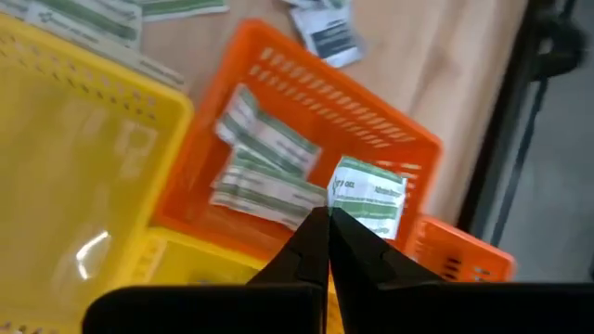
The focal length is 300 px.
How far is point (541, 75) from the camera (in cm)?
31.3
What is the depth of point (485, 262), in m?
0.25
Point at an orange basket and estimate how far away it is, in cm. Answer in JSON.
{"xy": [306, 93], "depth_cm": 20.1}
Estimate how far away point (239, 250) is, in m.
0.16
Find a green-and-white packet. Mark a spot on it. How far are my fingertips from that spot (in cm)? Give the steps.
Where the fingertips would meet: pixel (332, 218), depth ≈ 10.9 cm
Green-and-white packet: pixel (258, 190), depth ≈ 21.0 cm
Forward = object depth − fingertip depth = 21.0 − 10.9 = 10.1 cm
Right of the fingertips ≈ -4.1 cm
Down from the fingertips ≈ -0.2 cm
Straight-line distance = √(forward² + right² + down²) = √(10.1² + (-4.1)² + (-0.2)²) = 10.9 cm
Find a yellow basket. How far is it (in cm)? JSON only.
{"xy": [94, 121], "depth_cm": 17.3}
